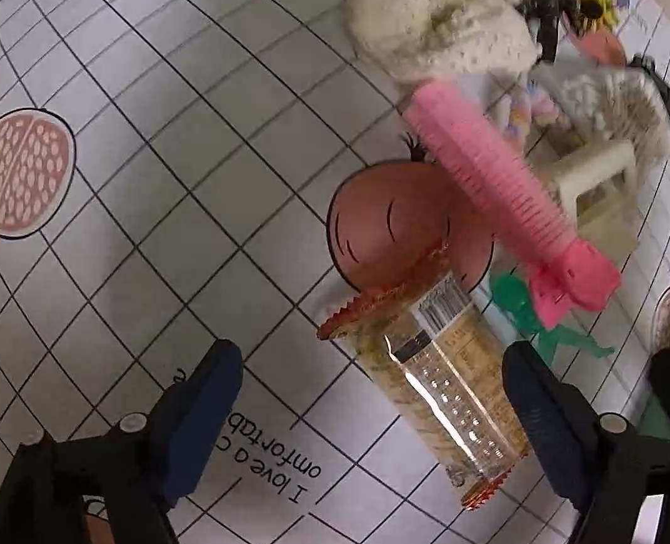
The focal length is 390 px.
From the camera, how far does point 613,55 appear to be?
18.7 cm

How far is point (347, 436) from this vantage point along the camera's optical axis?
5.38 inches

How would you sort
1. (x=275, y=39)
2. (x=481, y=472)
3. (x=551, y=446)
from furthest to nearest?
(x=275, y=39), (x=481, y=472), (x=551, y=446)

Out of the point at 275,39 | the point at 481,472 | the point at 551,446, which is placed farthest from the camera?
the point at 275,39

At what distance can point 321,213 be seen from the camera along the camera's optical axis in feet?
0.47

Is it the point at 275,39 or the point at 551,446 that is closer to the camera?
the point at 551,446

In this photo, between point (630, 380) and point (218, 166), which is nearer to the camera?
point (218, 166)

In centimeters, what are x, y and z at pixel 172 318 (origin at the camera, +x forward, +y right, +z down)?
(13.0, -5.9, 1.7)

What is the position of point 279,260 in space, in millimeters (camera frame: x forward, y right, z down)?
(138, -20, -4)

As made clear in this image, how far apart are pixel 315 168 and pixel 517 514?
186 mm

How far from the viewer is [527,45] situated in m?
0.12

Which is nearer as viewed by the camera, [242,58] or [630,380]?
[242,58]

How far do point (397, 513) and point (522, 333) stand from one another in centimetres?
9.5

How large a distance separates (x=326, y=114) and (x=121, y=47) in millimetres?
103

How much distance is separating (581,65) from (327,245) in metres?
0.20

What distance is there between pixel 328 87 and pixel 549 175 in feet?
0.32

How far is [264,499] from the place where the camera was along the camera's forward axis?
12.9 cm

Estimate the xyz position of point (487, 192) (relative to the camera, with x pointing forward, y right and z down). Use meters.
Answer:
(0.126, 0.054, -0.028)

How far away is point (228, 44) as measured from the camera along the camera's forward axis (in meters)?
0.14

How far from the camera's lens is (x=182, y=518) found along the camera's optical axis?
12.3cm

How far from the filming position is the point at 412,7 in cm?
12.6

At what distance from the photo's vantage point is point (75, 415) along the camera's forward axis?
119 millimetres

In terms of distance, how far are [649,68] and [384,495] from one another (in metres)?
0.29
